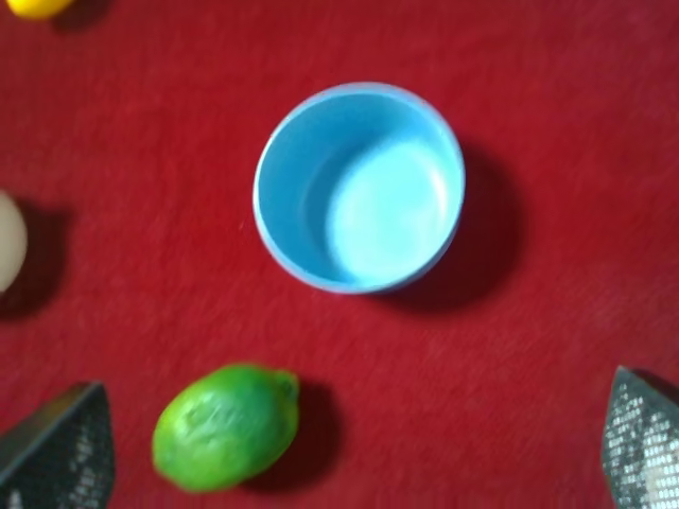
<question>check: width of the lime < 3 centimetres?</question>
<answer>No</answer>
